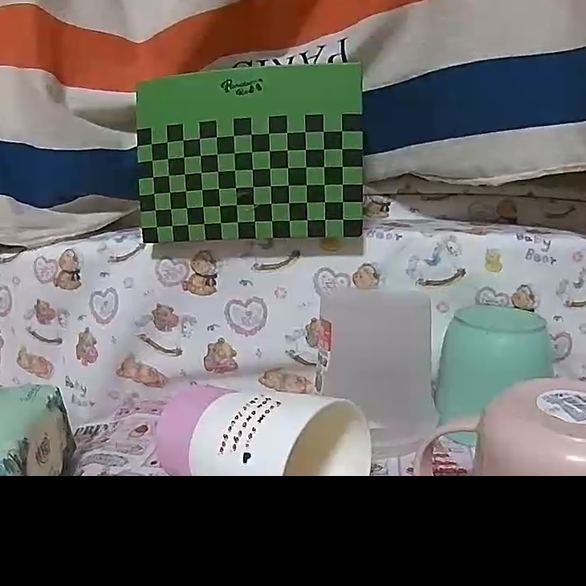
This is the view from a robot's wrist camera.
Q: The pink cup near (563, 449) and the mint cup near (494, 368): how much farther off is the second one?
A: 16.2cm.
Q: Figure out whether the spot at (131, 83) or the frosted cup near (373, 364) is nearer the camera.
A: The frosted cup near (373, 364).
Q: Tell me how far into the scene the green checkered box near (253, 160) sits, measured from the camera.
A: 36.7cm.
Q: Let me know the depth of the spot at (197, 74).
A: 36.1cm.
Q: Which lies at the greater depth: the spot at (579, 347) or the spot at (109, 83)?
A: The spot at (109, 83).
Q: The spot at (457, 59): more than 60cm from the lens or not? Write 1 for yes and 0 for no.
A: 0
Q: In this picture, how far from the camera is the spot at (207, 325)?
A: 40.7cm.
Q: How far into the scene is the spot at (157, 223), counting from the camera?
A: 38.3cm.
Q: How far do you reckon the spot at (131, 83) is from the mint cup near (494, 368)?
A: 40.8cm.
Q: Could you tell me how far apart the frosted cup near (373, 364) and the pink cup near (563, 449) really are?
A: 18.8cm.
